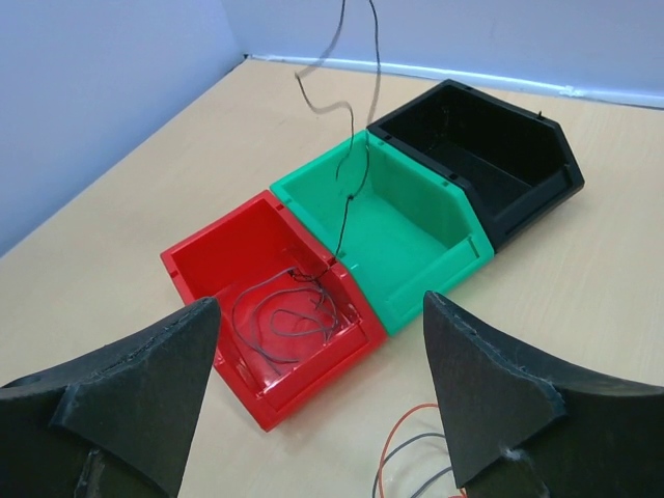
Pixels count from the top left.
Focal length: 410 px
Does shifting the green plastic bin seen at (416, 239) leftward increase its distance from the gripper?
no
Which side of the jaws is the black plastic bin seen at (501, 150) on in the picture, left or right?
right
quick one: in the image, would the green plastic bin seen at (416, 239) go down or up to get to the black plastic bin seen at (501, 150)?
up
